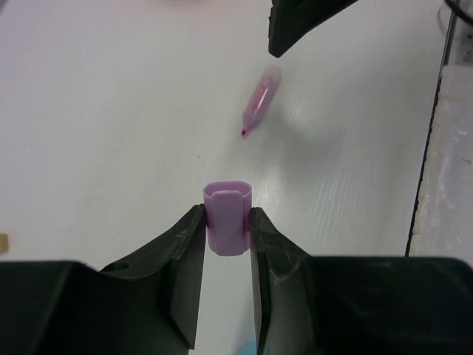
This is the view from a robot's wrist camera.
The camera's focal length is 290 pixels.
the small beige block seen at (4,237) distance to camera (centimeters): 37
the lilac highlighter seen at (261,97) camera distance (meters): 0.37
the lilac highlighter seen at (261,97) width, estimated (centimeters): 3
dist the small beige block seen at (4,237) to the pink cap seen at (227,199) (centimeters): 39
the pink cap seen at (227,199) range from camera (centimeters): 13
